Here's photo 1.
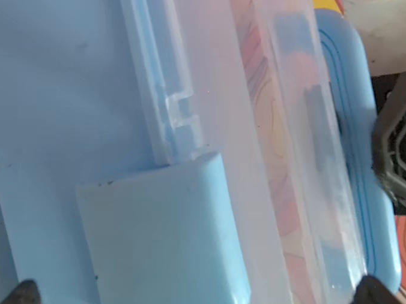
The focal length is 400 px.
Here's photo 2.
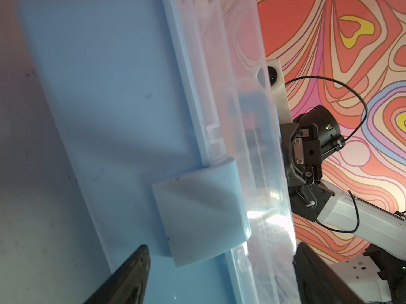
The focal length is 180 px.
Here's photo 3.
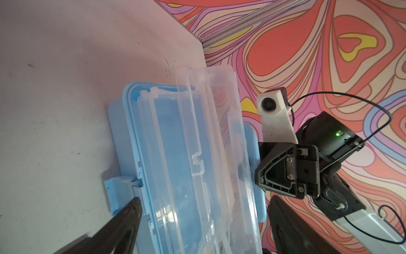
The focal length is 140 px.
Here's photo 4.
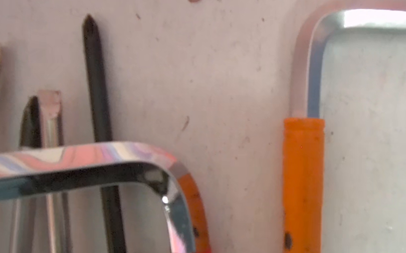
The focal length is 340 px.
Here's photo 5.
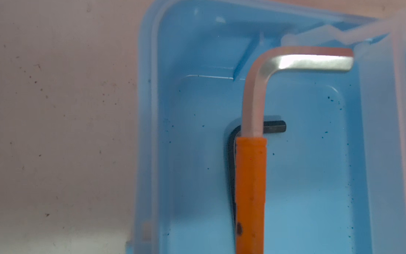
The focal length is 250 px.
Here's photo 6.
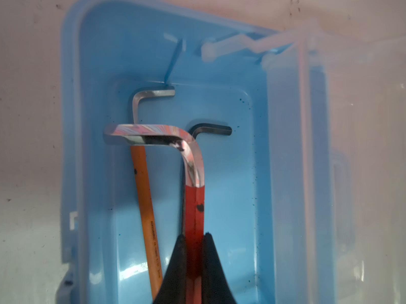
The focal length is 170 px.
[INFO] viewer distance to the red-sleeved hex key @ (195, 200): 8.6 centimeters
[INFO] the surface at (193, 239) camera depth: 8.7 centimeters
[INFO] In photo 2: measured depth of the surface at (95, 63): 8.8 centimeters
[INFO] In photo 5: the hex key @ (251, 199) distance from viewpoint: 8.4 centimeters
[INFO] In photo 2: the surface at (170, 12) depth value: 8.6 centimeters
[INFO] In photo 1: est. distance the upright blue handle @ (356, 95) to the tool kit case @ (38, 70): 12.2 centimeters
